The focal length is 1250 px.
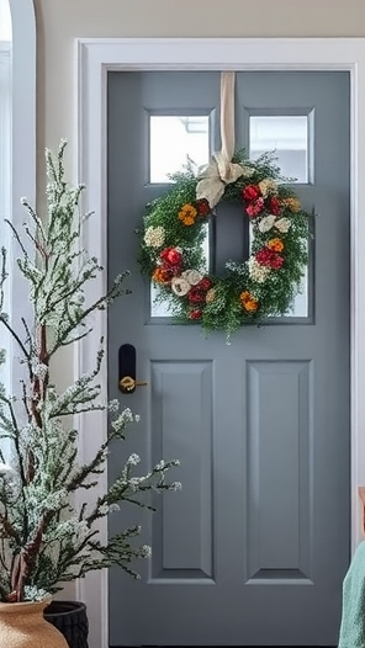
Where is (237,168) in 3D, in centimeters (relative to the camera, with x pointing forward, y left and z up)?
(430, -19, 54)

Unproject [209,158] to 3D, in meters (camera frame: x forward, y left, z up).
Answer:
(4.42, -0.09, 0.59)

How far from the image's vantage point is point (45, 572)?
12.7ft

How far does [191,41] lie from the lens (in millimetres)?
4294

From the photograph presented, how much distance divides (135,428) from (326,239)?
953mm

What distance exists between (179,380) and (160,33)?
1.21 metres

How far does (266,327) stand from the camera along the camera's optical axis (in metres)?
4.41

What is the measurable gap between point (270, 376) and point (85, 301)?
27.7 inches

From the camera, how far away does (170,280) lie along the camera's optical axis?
4.31 metres

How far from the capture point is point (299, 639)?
444 centimetres

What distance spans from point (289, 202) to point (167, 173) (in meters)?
0.45

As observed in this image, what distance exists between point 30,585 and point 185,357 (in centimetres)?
102

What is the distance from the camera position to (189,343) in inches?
174

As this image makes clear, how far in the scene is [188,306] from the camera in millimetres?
4317

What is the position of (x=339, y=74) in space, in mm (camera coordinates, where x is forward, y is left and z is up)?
(4384, -552, 877)

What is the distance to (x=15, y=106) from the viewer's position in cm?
430

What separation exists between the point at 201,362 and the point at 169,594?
831 mm

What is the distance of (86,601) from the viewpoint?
4344 mm
